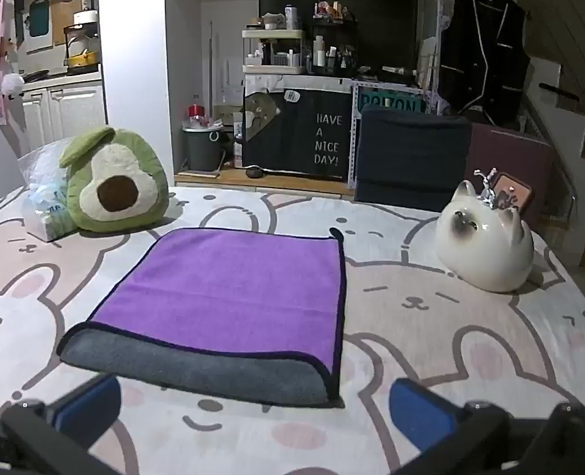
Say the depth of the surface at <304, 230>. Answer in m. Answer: Maybe 0.700 m.
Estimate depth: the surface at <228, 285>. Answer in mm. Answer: The camera is 538 mm from the surface at <228, 285>.
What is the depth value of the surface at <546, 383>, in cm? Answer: Around 39.5 cm.
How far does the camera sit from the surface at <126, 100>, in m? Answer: 2.276 m or so.
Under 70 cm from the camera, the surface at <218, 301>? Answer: Yes.
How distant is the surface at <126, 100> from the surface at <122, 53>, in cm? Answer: Best guess: 29.6 cm.
